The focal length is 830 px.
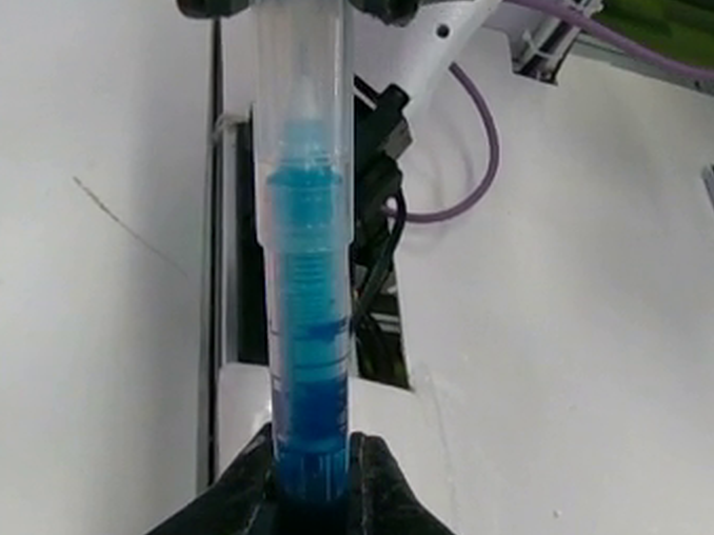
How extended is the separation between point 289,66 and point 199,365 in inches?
16.82

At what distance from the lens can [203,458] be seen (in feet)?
1.51

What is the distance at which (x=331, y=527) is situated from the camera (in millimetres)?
94

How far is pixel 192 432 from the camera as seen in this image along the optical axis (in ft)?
1.53

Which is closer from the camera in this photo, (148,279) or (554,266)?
(148,279)

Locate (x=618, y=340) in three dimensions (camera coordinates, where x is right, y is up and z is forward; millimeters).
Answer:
(204, -57, 642)

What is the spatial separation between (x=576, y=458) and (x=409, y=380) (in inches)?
5.08

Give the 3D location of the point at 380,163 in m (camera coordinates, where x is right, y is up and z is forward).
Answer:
(0.012, 0.055, 0.453)

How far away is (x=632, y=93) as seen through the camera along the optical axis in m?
0.85

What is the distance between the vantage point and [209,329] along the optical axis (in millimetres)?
513

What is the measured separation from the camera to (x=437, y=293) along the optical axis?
605 millimetres

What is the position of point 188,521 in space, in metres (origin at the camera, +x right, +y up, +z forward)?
(-0.020, -0.030, 0.095)

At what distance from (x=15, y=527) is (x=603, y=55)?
72.3cm

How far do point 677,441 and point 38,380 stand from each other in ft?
1.46

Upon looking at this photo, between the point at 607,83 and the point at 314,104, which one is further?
the point at 607,83

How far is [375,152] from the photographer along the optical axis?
0.45 meters

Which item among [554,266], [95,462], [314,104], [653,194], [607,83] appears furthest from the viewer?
[607,83]

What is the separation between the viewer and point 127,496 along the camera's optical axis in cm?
43.0

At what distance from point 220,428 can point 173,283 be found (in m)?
0.10

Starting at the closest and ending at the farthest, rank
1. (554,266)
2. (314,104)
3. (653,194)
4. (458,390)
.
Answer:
(314,104) < (458,390) < (554,266) < (653,194)

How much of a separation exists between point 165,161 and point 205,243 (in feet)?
0.24

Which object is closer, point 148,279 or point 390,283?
point 148,279

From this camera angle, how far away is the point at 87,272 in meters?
0.51
